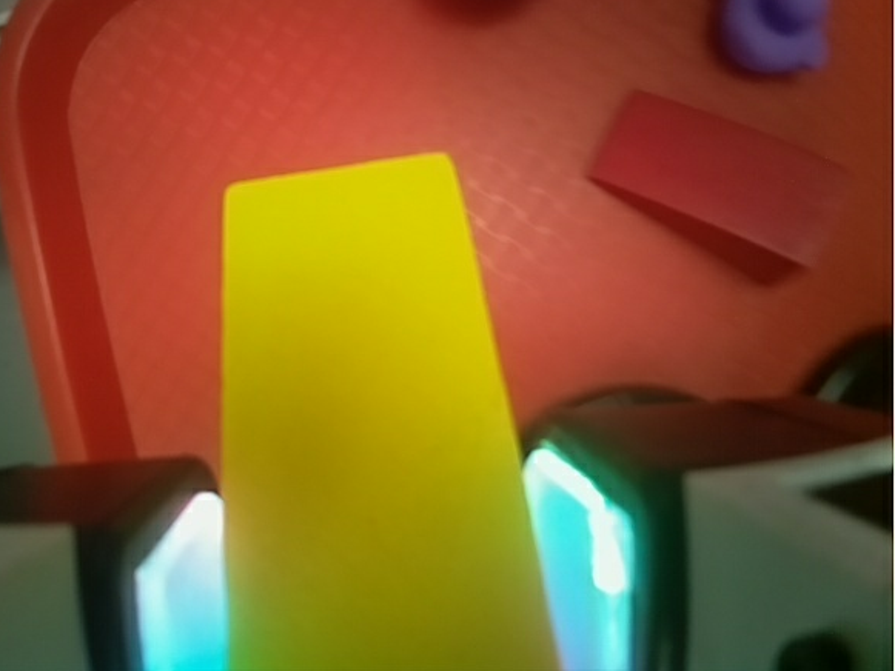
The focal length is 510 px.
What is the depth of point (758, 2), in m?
0.122
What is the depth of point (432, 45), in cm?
13.9
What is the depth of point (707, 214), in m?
0.125
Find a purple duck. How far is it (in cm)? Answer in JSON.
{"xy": [774, 17], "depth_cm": 12.0}
